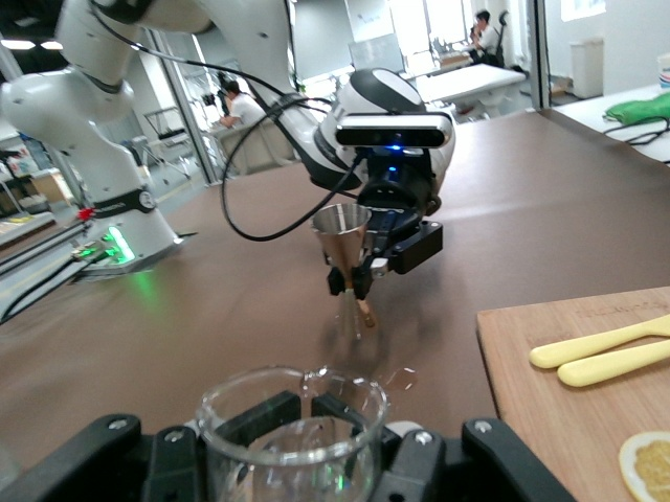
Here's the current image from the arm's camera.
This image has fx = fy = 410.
Prompt: camera distance: the point at (x=67, y=455) less than the point at (x=102, y=299)?
Response: Yep.

Prompt: Where in the image do you see the jigger, and how far from the camera (in meters)?
Response: (x=343, y=235), 0.326 m

Prompt: What's the camera depth reading for the point at (x=97, y=120)? I need it in meters.
Response: Approximately 0.749 m.

